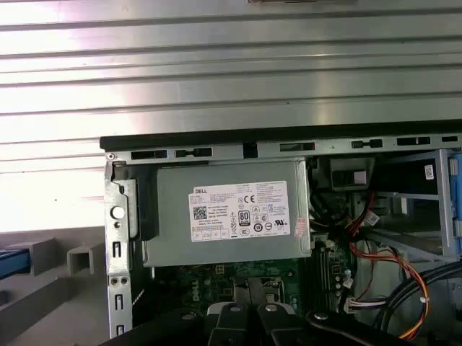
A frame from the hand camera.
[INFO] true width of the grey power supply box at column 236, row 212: 76 mm
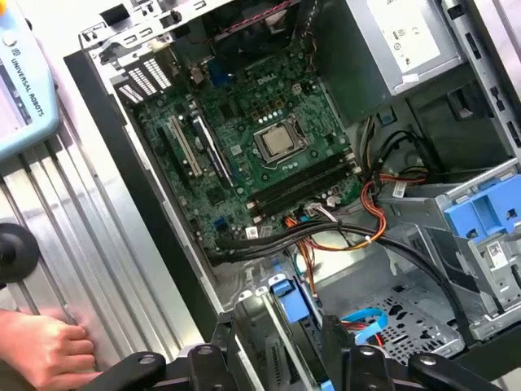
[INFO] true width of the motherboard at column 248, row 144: 246 mm
